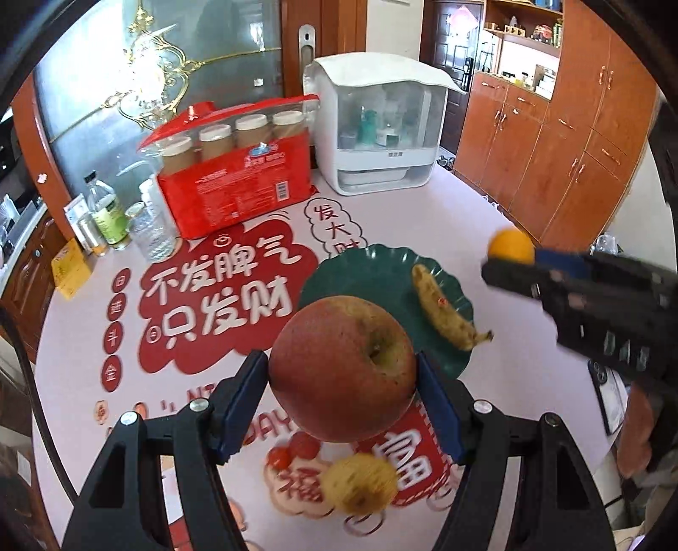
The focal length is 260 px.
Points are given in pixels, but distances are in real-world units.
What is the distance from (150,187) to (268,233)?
29.3cm

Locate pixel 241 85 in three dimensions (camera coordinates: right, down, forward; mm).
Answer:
(-207, -437, 409)

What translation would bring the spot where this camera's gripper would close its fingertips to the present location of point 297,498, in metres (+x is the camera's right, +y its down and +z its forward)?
(-0.042, 0.190, 0.078)

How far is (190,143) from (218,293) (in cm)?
25.2

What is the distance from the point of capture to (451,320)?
0.301m

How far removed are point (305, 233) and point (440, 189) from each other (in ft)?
1.161

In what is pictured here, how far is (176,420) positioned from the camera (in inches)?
2.47

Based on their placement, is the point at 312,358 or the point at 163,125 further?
the point at 163,125

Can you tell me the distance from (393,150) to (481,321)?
345 mm

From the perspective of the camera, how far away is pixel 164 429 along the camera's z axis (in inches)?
2.40

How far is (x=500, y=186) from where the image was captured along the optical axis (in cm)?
160.0

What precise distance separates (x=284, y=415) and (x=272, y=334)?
10.9cm

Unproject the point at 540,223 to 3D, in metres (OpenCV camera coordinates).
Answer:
(1.417, -0.448, 1.371)

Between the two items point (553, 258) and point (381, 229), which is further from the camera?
point (381, 229)

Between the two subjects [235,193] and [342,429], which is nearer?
[342,429]

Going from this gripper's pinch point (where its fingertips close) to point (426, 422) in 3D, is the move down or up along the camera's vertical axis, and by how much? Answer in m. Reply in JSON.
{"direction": "down", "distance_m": 0.123}

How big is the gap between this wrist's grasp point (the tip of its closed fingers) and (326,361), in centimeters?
4.3

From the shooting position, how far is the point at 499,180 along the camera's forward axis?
1582 mm

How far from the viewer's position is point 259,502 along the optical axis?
20.1 cm

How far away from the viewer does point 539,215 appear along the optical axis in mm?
1352

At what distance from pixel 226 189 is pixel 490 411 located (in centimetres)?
46.0

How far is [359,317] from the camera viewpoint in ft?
0.330

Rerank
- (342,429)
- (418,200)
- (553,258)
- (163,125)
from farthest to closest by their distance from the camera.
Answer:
1. (418,200)
2. (163,125)
3. (553,258)
4. (342,429)

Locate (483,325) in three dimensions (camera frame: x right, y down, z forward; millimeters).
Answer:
(219, 57, 343)

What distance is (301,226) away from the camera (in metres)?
0.465

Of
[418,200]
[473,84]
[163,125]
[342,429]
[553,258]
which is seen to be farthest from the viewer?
[473,84]

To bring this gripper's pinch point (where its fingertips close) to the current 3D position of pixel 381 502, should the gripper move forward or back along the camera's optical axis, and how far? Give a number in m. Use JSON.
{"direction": "forward", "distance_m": 0.043}
